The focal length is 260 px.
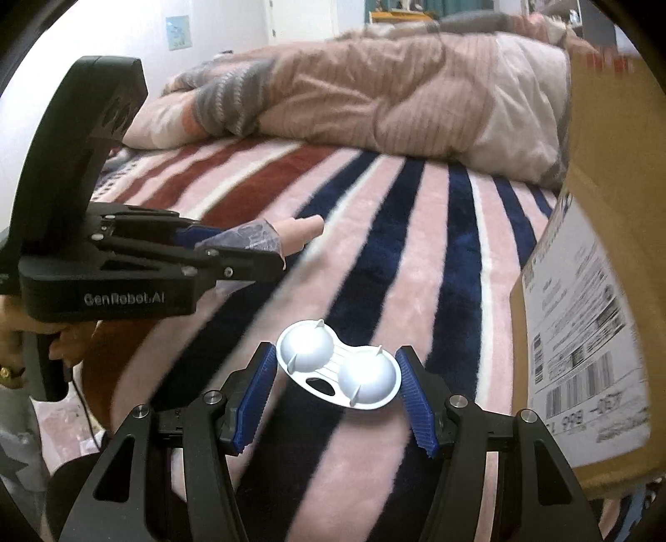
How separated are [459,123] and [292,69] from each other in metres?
0.273

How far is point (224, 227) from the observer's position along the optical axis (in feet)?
0.749

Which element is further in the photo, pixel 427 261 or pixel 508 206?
pixel 508 206

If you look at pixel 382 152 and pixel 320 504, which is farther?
pixel 382 152

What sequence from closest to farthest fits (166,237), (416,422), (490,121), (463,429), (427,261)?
1. (463,429)
2. (416,422)
3. (166,237)
4. (427,261)
5. (490,121)

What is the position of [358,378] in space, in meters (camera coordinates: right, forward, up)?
(0.011, 0.102, -0.039)

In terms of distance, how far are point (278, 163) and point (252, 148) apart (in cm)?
11.1

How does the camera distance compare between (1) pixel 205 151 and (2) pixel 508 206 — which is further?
(1) pixel 205 151

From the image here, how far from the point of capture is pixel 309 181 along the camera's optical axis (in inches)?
11.16

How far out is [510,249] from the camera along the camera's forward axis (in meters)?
0.196

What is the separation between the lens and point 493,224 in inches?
8.71

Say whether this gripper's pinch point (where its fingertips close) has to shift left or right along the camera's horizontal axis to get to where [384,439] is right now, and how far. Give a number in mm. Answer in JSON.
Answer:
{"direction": "right", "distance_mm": 24}

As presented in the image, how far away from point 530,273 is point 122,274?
8.39 inches

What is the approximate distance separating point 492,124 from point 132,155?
88.4 cm

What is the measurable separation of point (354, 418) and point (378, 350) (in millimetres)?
39

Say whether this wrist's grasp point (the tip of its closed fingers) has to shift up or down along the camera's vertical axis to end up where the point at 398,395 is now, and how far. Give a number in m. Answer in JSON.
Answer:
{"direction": "down", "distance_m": 0.021}

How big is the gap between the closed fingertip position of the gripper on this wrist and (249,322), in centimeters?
6.2

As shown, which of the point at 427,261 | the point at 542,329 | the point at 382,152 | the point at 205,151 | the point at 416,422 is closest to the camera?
the point at 416,422

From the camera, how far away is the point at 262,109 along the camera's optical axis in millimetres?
367

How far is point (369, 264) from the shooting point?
18.9cm

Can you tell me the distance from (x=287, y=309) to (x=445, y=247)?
0.136m

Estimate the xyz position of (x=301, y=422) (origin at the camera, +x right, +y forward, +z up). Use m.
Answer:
(-0.016, 0.115, -0.069)

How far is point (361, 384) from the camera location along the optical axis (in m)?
0.100

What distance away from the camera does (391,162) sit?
33.4 cm

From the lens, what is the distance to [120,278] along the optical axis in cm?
6.6

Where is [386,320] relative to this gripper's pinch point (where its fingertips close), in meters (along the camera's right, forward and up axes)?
(0.032, 0.026, 0.014)

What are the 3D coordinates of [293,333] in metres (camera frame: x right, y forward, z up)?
(-0.019, 0.120, -0.024)
